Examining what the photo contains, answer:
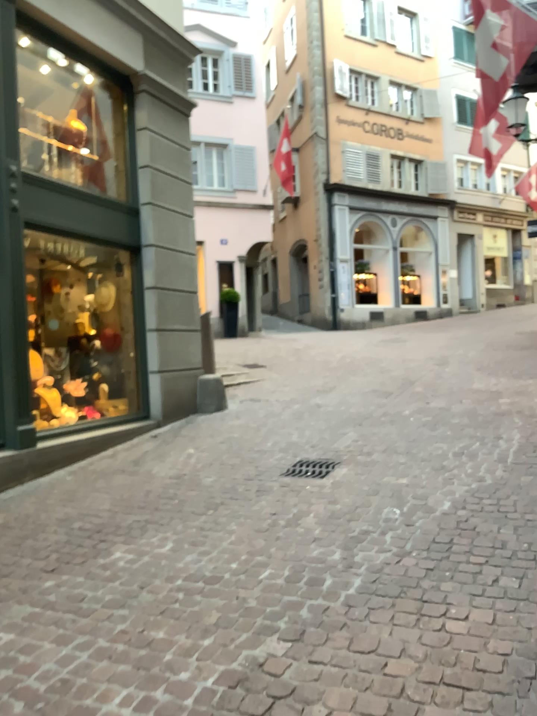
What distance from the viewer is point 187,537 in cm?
349

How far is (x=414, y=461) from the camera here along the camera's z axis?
457 centimetres

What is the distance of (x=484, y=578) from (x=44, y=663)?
73.0 inches

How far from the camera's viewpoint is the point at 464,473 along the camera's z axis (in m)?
4.20

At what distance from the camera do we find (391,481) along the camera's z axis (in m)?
4.18

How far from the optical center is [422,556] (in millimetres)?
2957

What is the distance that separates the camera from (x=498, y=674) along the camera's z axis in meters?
2.01

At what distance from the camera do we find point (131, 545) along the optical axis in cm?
343

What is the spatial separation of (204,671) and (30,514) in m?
2.36

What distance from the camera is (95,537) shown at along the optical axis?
3600mm

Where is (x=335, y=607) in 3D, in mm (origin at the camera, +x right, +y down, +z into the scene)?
(287, 1080, 2537)

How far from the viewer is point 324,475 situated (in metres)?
4.45

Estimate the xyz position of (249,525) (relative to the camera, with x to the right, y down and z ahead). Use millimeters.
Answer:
(-110, 1046, 3592)

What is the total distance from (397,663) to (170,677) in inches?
31.8

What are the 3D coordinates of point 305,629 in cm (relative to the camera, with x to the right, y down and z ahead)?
(15, 110, 238)
